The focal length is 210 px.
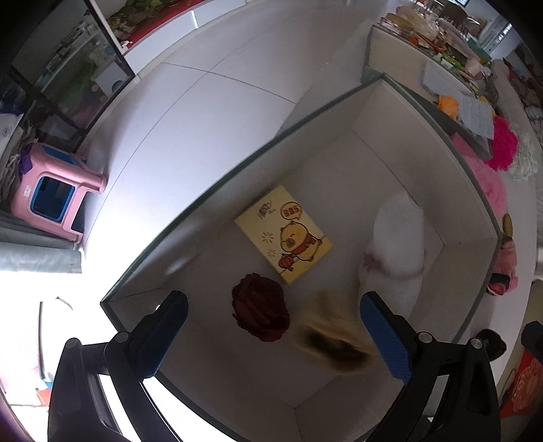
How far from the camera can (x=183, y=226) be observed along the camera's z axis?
0.110m

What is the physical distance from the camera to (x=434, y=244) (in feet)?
0.691

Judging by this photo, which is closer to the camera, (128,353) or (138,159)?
(128,353)

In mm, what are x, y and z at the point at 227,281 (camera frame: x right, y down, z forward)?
(-43, 45, 192)

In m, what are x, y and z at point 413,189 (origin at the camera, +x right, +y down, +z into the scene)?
(0.174, -0.054, 0.213)

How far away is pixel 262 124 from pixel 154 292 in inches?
32.90

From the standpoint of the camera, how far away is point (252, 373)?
0.181m

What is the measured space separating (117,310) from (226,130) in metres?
0.866

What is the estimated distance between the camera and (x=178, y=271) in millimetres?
186

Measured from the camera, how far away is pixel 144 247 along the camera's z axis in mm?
744

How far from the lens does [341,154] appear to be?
21.5 centimetres

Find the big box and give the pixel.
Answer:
(339, 112)

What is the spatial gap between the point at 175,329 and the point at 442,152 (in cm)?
25.2

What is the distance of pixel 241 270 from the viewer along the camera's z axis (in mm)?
194

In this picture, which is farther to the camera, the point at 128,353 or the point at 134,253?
the point at 134,253

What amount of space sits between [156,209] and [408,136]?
2.814 feet

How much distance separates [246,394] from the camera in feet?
0.469

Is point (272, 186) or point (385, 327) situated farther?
point (272, 186)
